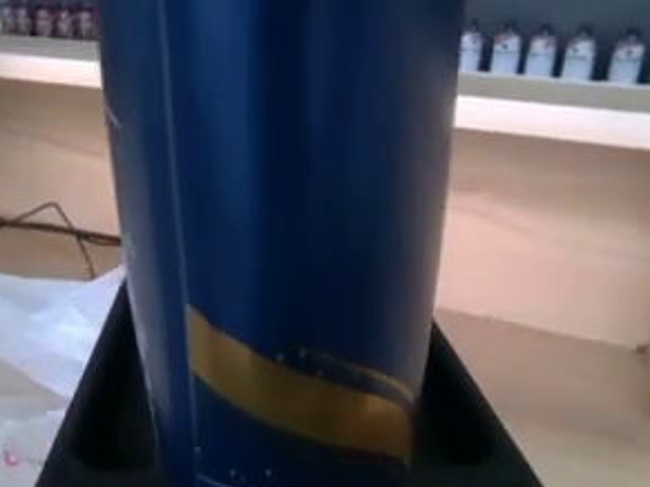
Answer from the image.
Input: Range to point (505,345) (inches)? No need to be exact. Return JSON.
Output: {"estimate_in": 23}
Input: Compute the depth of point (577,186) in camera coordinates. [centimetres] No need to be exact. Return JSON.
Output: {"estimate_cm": 54}
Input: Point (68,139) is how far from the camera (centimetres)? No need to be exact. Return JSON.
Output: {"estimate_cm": 66}
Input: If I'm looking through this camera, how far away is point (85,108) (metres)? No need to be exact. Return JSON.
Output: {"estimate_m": 0.65}
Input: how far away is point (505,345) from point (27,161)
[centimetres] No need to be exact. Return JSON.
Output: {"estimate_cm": 47}
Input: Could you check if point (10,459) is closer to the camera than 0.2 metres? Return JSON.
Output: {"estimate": false}
